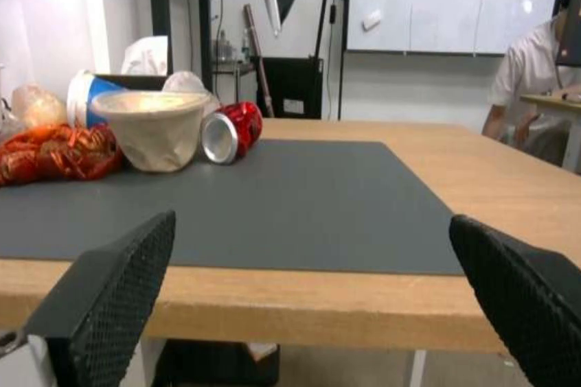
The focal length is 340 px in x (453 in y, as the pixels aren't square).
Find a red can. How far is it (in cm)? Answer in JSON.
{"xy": [232, 129], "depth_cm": 44.8}
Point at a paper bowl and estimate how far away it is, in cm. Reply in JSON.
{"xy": [154, 124], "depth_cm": 37.1}
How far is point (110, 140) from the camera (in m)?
0.440
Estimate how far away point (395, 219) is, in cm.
30.9
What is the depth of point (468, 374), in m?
1.255
